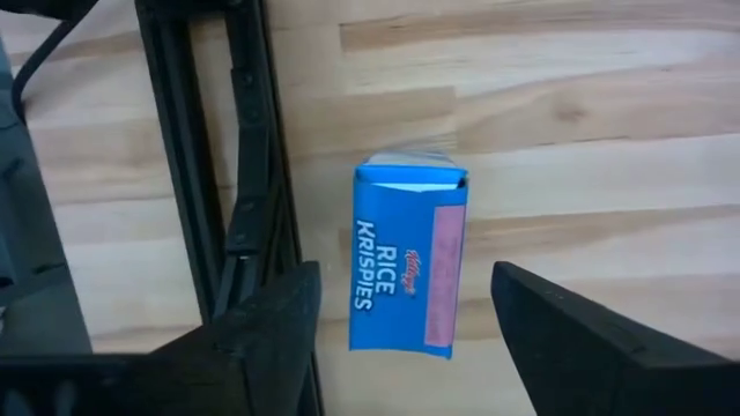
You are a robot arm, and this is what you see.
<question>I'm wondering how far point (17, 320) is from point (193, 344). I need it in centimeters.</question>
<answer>165.8</answer>
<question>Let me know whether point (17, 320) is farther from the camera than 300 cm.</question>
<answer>no</answer>
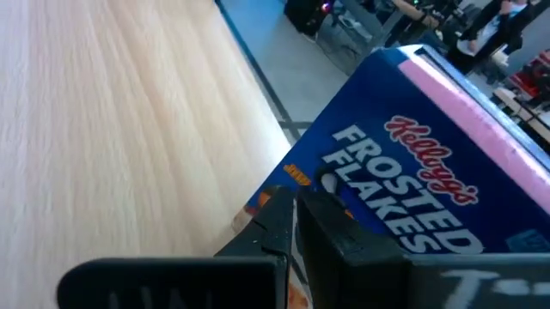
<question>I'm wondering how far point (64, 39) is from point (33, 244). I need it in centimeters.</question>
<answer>14.4</answer>
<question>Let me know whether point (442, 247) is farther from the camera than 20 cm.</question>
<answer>no</answer>
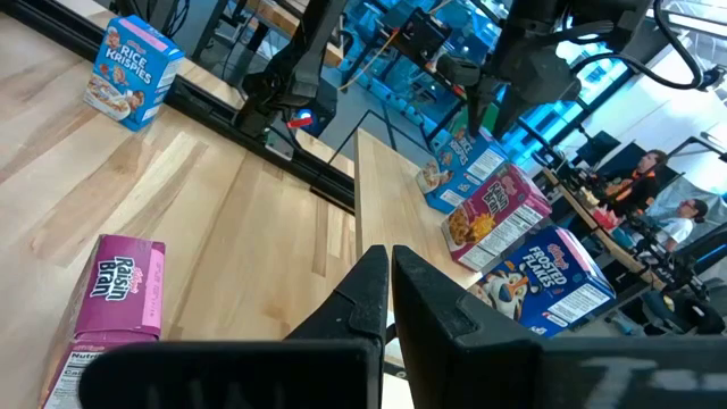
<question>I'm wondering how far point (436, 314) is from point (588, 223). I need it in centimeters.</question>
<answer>376.3</answer>
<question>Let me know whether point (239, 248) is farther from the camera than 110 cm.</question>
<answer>no</answer>
